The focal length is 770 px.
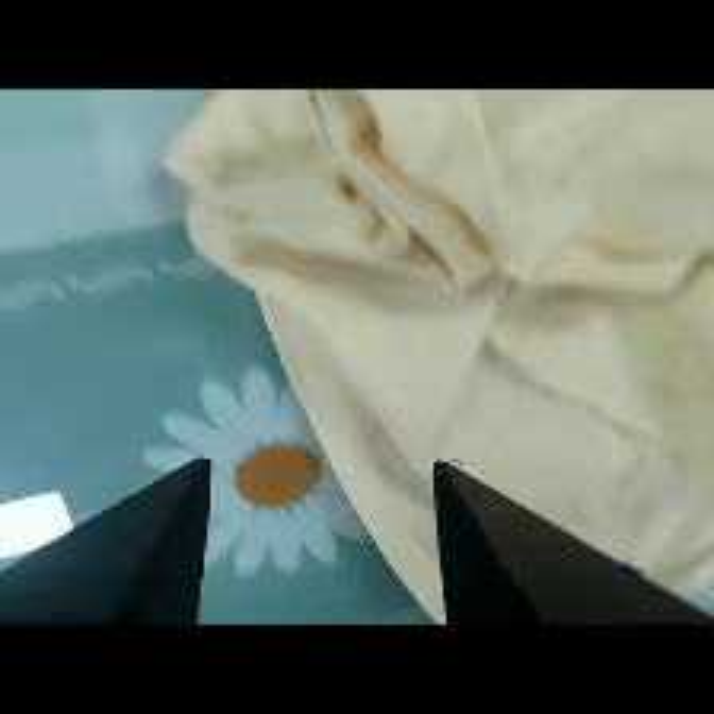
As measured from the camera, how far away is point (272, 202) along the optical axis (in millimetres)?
277

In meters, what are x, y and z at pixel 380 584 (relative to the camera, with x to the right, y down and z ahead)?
(0.024, 0.107, 0.380)

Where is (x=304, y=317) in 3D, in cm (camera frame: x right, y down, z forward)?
(-1.1, -2.0, 29.7)

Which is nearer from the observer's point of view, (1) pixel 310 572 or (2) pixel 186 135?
(2) pixel 186 135

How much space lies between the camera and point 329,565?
0.368 meters

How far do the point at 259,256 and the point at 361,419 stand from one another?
0.282ft

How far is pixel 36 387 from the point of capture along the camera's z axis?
0.972 feet

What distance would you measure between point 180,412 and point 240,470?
0.039 metres

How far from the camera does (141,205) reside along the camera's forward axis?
0.900 ft

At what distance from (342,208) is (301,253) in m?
0.024

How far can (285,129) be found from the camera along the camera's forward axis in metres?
0.268

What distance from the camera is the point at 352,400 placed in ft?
1.066

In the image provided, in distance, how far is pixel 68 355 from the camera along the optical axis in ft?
0.963

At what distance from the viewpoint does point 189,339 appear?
0.300 metres

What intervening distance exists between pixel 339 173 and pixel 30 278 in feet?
0.392

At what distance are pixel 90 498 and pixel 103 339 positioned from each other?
7.5cm

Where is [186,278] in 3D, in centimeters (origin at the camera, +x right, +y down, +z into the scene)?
(-5.5, -3.4, 28.9)

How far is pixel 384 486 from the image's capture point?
0.350 m

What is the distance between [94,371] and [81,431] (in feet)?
0.089
